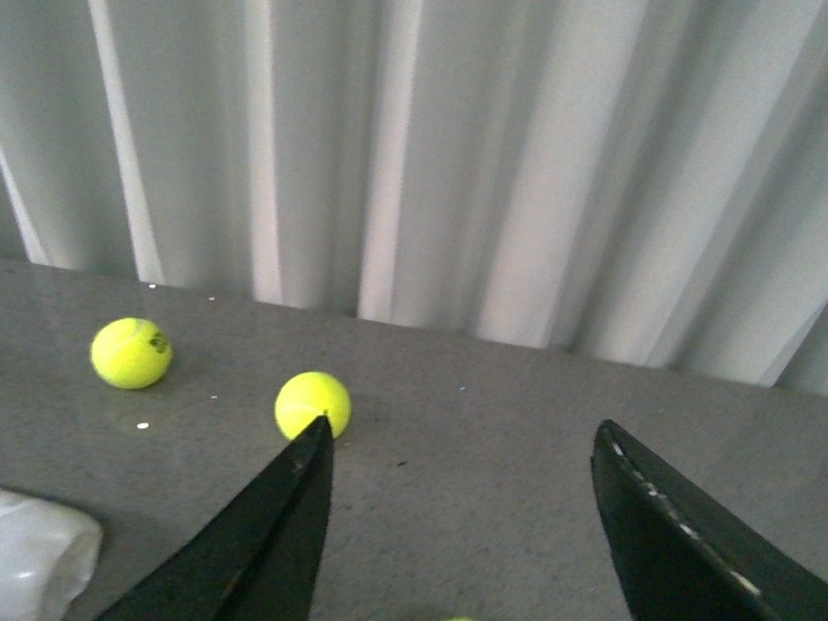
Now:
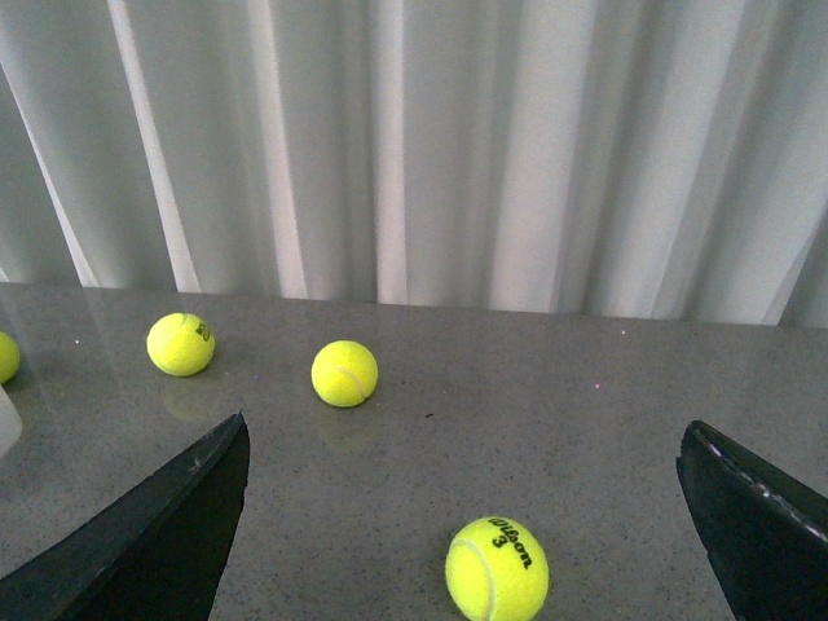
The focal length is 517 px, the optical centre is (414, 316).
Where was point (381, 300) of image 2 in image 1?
[361, 315]
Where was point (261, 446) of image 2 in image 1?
[210, 487]
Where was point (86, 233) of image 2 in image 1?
[37, 207]
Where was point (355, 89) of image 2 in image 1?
[356, 86]
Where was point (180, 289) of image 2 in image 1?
[141, 278]
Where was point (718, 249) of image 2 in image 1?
[724, 300]
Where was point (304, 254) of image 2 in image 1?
[282, 258]
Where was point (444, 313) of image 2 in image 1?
[428, 338]
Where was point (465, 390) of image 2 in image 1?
[443, 435]
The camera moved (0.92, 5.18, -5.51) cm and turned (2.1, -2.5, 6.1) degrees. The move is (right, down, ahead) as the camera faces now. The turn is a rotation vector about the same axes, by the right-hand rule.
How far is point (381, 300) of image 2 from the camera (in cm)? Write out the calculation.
In image 1: (361, 315)
Lens distortion: small
Corrected for the turn = (361, 315) rotated by (-2.1, 2.5, -6.1) degrees = (385, 338)
Parallax in y = 338 - 300 = 38 px
Pixels from centre = 338 - 316 = 22 px
Depth = (focal length · move down - pixels from centre · move ahead) / parallax = (517 · 5.18 - 22 · (-5.51)) / 38 = (2678.06 - (-121.22)) / 38 = 2799.28 / 38 = 73.7 cm
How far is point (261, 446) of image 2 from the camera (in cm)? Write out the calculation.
In image 1: (210, 487)
Lens distortion: small
Corrected for the turn = (210, 487) rotated by (-2.1, 2.5, -6.1) degrees = (253, 525)
Parallax in y = 525 - 446 = 79 px
Pixels from centre = 525 - 316 = 209 px
Depth = (focal length · move down - pixels from centre · move ahead) / parallax = (517 · 5.18 - 209 · (-5.51)) / 79 = (2678.06 - (-1151.59)) / 79 = 3829.65 / 79 = 48.5 cm
